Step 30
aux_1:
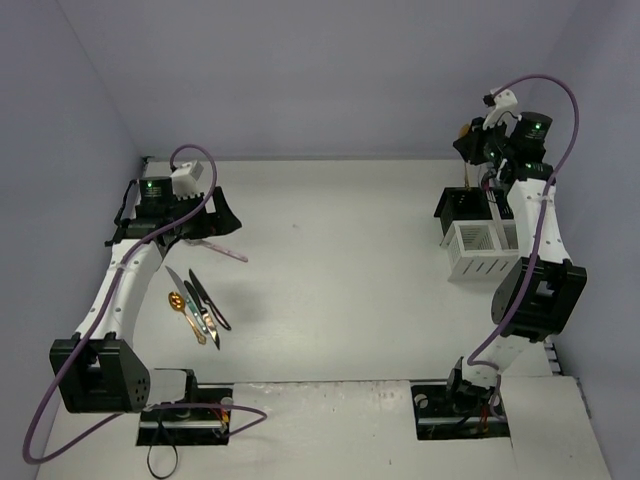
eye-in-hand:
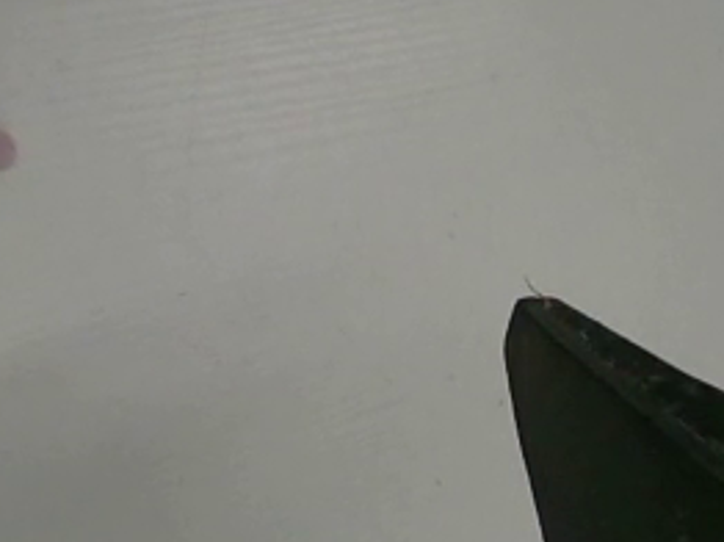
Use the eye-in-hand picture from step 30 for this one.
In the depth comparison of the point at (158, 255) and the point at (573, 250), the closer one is the point at (158, 255).
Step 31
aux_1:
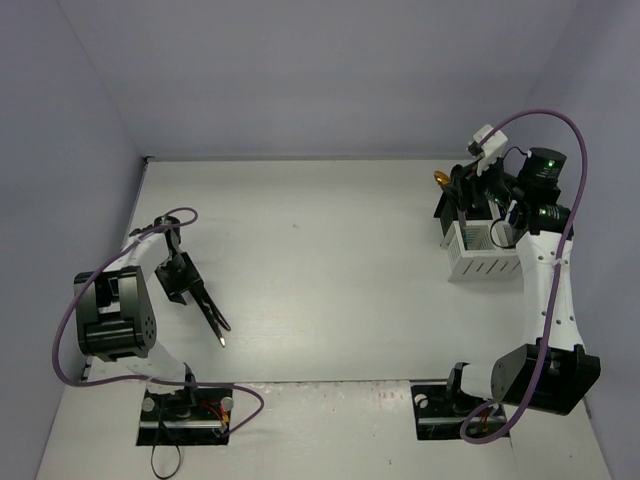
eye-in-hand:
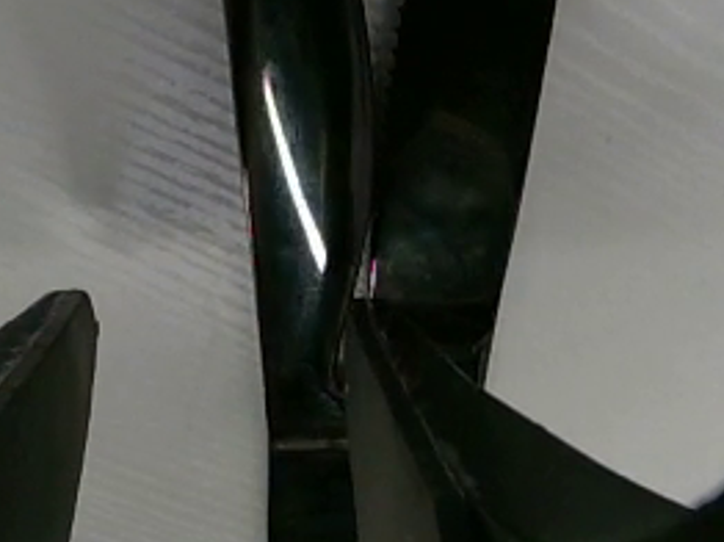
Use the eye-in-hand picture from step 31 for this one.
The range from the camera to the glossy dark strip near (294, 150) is 5.3 inches.
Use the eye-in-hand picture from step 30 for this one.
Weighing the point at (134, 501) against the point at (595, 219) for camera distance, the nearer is the point at (134, 501).
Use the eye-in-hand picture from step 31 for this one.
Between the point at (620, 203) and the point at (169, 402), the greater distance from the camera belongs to the point at (169, 402).
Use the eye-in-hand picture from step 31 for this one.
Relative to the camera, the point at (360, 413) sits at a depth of 5.2 inches.
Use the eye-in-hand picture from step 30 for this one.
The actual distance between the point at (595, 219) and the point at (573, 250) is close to 0.6 inches.
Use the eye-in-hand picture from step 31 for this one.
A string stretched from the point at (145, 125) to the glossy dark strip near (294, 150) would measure 0.8 inches.
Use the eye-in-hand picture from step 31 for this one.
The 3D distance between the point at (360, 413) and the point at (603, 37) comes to 2.1 inches.
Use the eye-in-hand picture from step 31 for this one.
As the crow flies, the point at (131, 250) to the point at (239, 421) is 1.8 inches.
